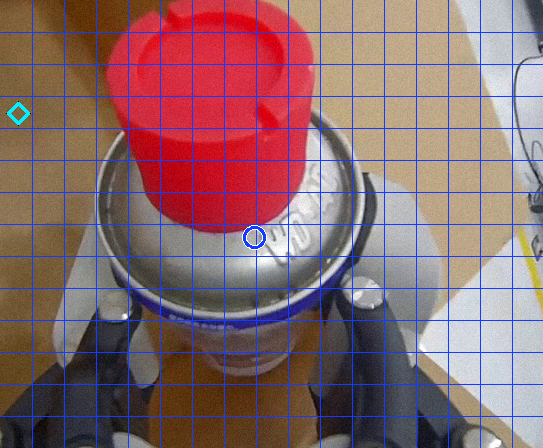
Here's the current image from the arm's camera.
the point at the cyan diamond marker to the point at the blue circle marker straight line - 241 mm
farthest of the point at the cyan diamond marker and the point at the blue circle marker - the point at the cyan diamond marker
